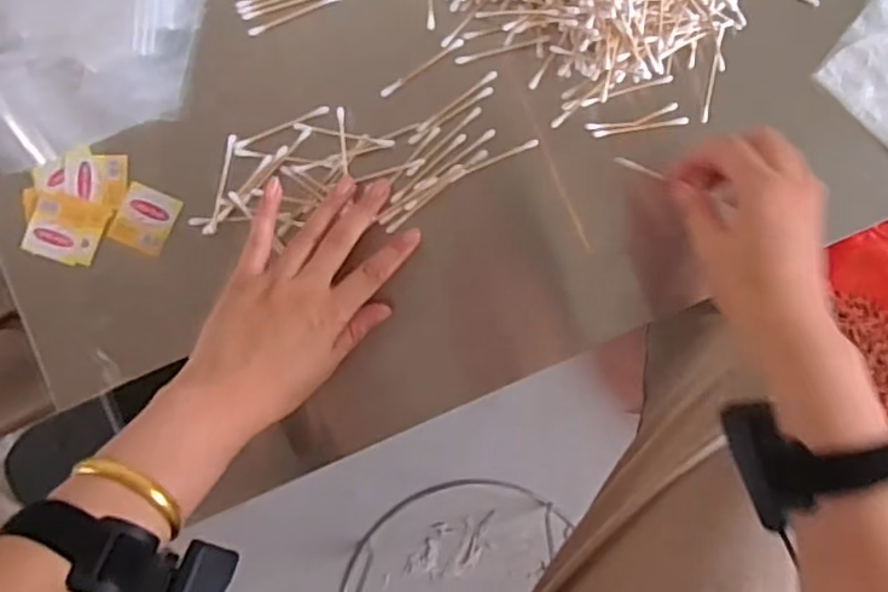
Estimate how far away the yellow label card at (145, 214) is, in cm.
51.8
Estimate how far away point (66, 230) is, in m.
0.511
